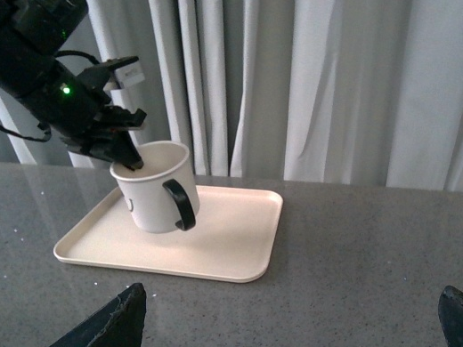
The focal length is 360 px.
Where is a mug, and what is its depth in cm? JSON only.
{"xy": [159, 191], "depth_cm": 41.4}
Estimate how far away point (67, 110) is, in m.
0.34
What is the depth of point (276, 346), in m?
0.37
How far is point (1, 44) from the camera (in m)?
0.29
